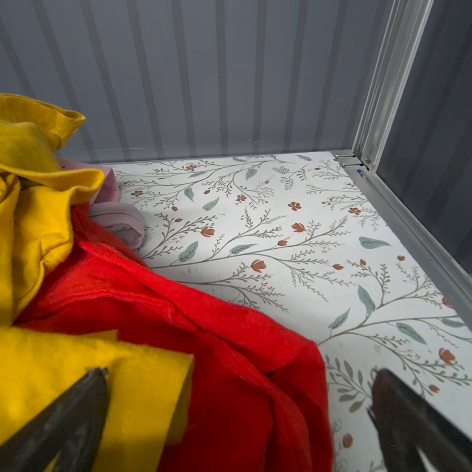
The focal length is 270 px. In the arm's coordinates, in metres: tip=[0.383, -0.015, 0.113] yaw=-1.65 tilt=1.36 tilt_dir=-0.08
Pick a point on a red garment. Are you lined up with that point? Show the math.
Red garment: pixel (258, 412)
Where the gripper would land if lowered straight down: (238, 428)
Error right in the picture ≈ 0.010 m
Error up in the picture ≈ 0.008 m
Picture right, in the arm's axes = (cos(yaw), sin(yaw)) = (cos(-1.65), sin(-1.65)) = (-0.079, -0.997)
Picture up, in the arm's axes = (-sin(yaw), cos(yaw)) = (0.997, -0.079)
Move = error right × picture right + error up × picture up = 0.010 × (-0.079, -0.997) + 0.008 × (0.997, -0.079) = (0.007, -0.011) m
New position = tip + move = (0.383, -0.015) + (0.007, -0.011) = (0.390, -0.026) m
Length of the move = √(0.007² + (-0.011)²) = 0.013 m
Lined up (within 0.02 m)? 0.013 < 0.02, so yes
